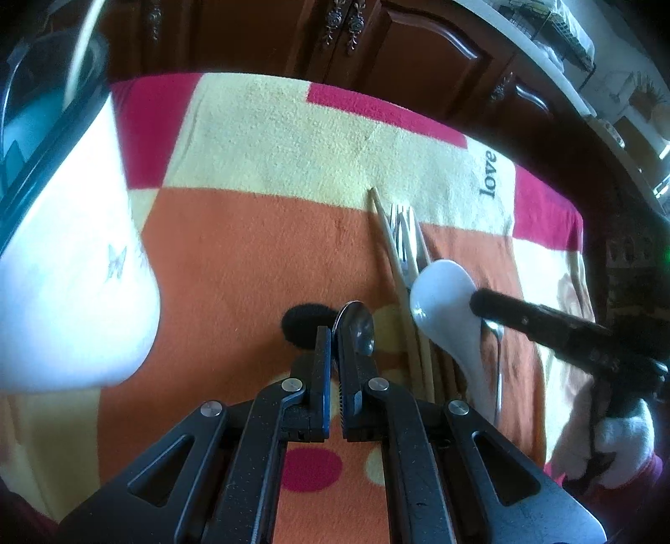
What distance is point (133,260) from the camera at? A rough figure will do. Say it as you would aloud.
eight centimetres

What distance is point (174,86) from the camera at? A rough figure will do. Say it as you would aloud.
fourteen centimetres

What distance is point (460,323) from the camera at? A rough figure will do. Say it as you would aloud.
fifteen centimetres

